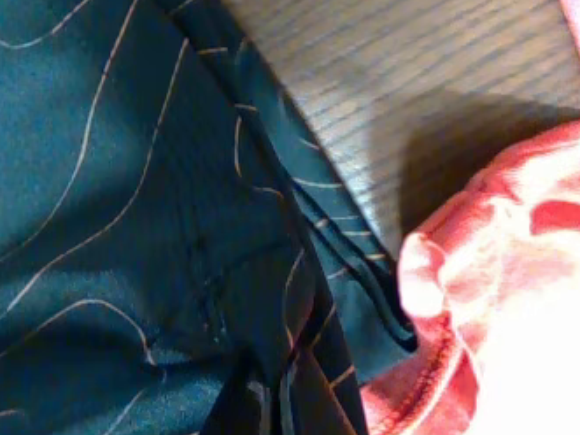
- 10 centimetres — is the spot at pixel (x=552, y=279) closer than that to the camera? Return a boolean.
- false
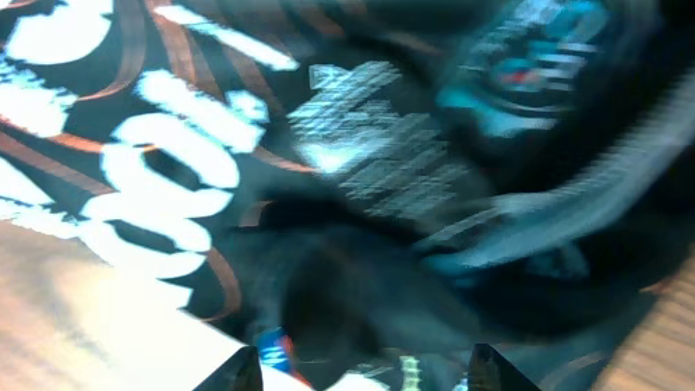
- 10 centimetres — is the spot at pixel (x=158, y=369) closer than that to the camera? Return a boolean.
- false
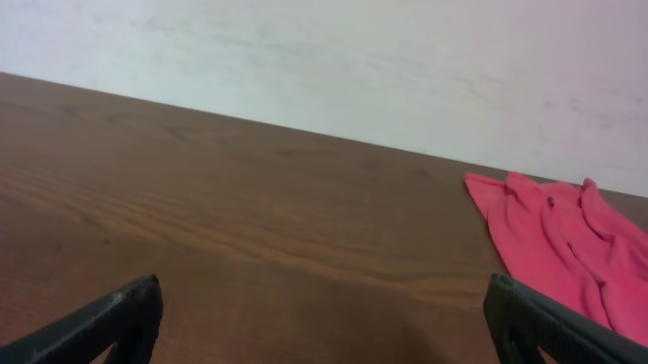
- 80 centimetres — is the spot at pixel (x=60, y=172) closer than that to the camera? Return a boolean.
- true
